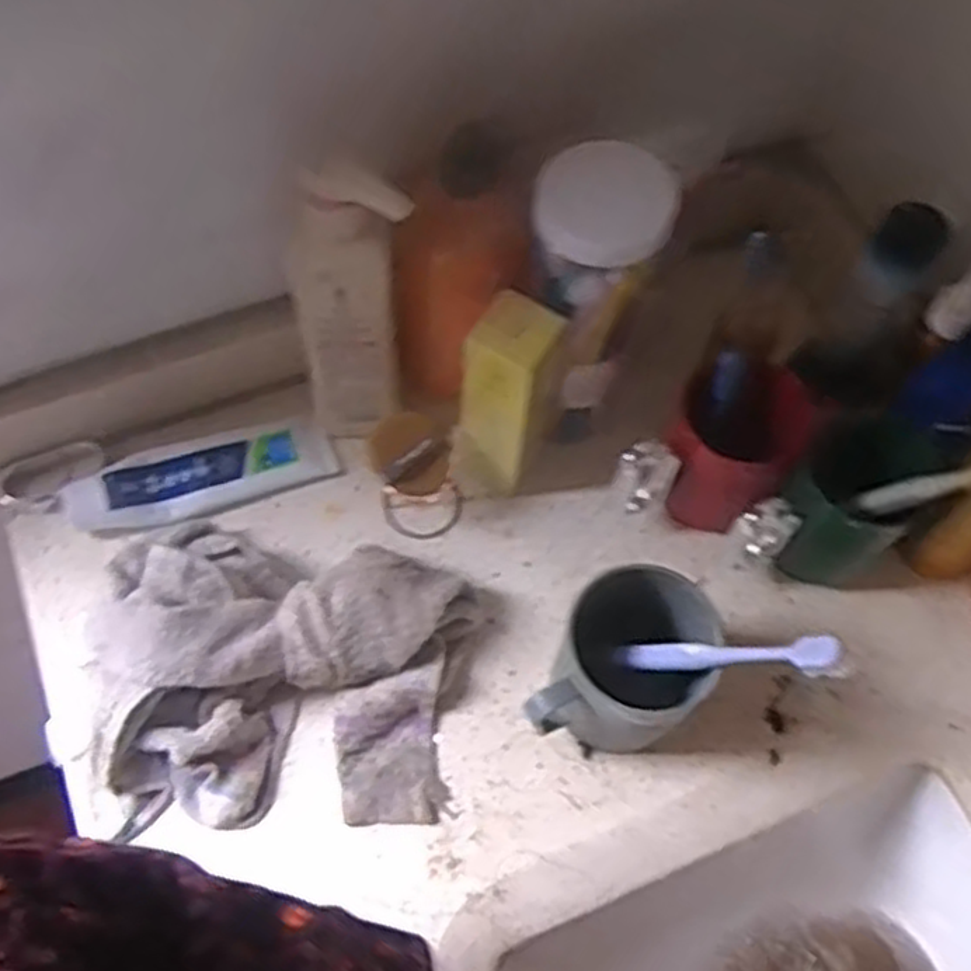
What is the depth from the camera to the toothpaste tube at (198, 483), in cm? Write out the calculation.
Opposite edges: (61, 511), (331, 443)
Real size across the line of sight ≈ 18.0 cm
Size in the image = √((331 − 61)² + (511 − 443)²) = 278 px
Focal length ≈ 990 px
Depth = focal length × real size ÷ size in the image = 990 × 18.0 ÷ 278 = 64.1 cm
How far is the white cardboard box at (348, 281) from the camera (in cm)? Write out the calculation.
Opposite edges: (355, 161), (333, 436)
Real size across the line of sight ≈ 15.6 cm
Size in the image = √((355 − 333)² + (436 − 161)²) = 276 px
Depth = focal length × real size ÷ size in the image = 990 × 15.6 ÷ 276 = 56.0 cm
